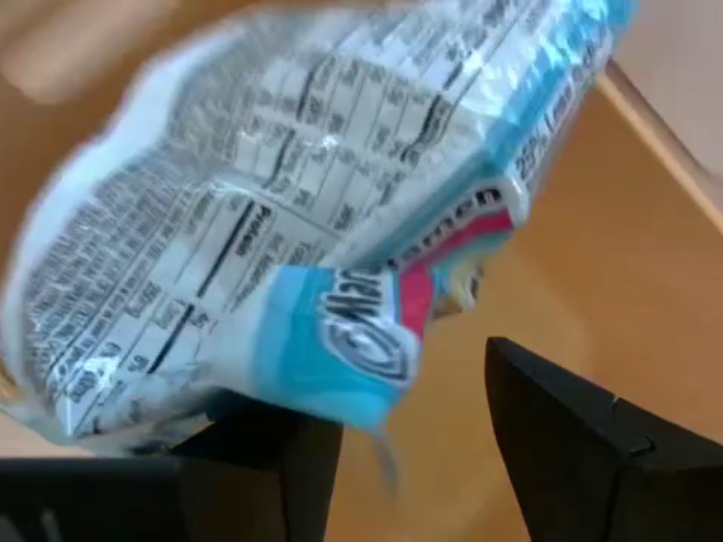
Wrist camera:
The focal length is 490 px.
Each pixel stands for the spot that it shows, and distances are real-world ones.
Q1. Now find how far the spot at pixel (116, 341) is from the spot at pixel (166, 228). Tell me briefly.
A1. Looks like 1.7 centimeters.

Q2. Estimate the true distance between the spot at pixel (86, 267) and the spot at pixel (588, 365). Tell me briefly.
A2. About 17.8 centimeters apart.

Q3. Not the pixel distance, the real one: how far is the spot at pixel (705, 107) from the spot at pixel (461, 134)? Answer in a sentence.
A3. I get 17.3 centimeters.

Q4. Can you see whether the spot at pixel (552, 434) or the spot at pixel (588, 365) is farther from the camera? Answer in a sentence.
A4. I think the spot at pixel (588, 365).

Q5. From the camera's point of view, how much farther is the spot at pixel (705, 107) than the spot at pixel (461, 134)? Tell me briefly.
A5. Around 11.8 centimeters, I think.

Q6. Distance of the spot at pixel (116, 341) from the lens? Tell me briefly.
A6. About 6.9 centimeters.

